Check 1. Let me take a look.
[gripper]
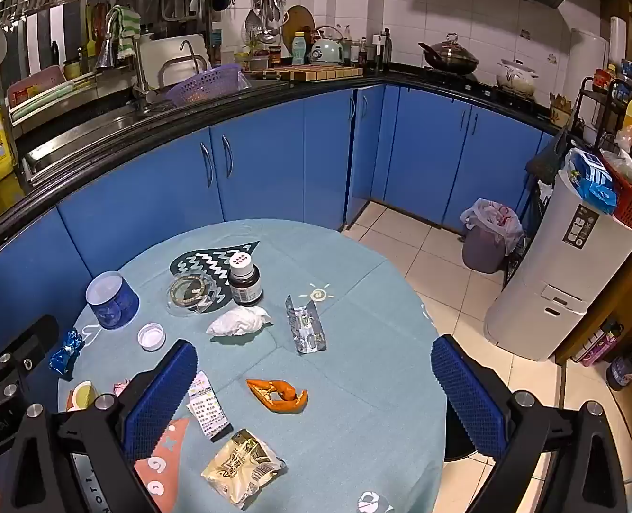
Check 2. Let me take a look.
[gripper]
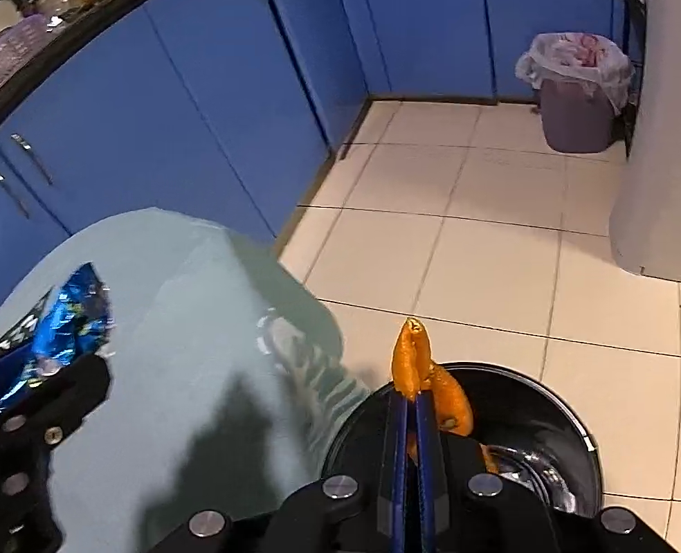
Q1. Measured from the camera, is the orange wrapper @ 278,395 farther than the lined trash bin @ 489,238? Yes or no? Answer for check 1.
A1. No

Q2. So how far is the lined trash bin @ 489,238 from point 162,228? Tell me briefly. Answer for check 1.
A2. About 51.7 inches apart.

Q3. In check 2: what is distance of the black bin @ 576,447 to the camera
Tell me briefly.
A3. Approximately 10.8 inches.

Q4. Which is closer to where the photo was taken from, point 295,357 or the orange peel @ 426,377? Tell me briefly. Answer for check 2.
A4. That's the orange peel @ 426,377.

